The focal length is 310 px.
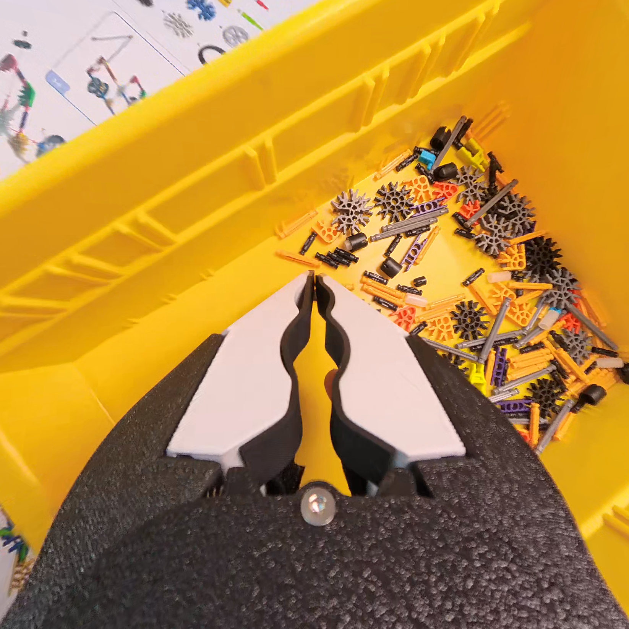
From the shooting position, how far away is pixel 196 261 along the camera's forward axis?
14.4 centimetres

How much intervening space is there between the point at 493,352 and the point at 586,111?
0.392ft

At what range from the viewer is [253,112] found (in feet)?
0.282

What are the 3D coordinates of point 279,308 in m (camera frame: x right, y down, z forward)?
(-0.012, -0.003, 0.109)

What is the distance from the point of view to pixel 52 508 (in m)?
0.120

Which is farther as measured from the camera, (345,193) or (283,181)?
(345,193)

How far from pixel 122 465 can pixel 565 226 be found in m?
0.220

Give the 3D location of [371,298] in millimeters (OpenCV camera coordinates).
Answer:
(33, -10, 173)

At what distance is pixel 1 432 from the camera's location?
0.387 ft

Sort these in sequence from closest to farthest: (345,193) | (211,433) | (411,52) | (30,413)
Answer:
(211,433), (411,52), (30,413), (345,193)

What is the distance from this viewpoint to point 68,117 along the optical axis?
0.538 ft

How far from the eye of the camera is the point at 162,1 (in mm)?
167

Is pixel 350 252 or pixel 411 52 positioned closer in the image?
pixel 411 52

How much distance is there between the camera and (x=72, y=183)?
0.240 feet

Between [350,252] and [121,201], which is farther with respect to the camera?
[350,252]

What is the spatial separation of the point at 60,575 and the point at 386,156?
18.9cm

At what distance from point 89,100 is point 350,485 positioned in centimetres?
25.2

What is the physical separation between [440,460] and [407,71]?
0.126 metres

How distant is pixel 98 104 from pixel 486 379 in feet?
0.856

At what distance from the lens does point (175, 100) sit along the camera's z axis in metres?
0.071

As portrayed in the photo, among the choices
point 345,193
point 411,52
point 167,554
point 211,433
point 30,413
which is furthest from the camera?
point 345,193

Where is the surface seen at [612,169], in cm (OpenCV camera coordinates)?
(13.4, -6.6, 13.5)

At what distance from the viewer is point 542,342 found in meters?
0.179
